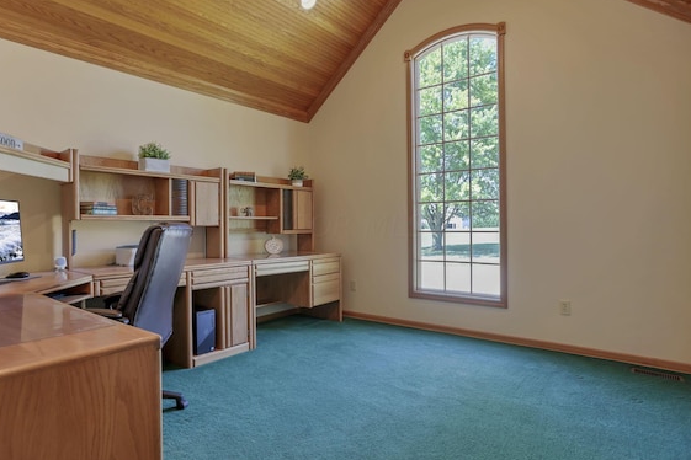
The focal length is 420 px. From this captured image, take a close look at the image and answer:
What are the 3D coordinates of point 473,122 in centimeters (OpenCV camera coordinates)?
(126, -106, 410)

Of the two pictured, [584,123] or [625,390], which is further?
[584,123]

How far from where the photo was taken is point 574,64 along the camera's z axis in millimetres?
3492

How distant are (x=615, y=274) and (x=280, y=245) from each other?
3197mm

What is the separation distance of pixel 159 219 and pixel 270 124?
6.19ft

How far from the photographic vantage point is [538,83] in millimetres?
3665

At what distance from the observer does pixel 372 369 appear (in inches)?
125

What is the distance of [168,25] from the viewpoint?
3.52 metres

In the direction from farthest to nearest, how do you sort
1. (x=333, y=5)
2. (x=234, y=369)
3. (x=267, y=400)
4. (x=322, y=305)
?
1. (x=322, y=305)
2. (x=333, y=5)
3. (x=234, y=369)
4. (x=267, y=400)

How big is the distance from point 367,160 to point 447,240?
1299mm

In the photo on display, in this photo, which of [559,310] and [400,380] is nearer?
[400,380]

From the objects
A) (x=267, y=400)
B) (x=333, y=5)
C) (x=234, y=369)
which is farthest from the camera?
(x=333, y=5)

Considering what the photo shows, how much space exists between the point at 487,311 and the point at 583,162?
156cm

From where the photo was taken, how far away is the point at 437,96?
4.36m

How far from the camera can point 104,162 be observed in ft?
11.5

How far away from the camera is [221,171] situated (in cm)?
400

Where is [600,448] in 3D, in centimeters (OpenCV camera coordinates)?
(124, 106, 205)

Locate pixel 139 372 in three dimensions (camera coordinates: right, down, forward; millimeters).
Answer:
(-513, 355, 1050)

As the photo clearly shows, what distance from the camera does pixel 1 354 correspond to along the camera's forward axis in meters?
0.96

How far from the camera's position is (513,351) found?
361 centimetres

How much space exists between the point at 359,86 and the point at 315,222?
1.71 metres

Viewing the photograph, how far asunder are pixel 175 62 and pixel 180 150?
807 mm

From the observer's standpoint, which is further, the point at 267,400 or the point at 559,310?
the point at 559,310
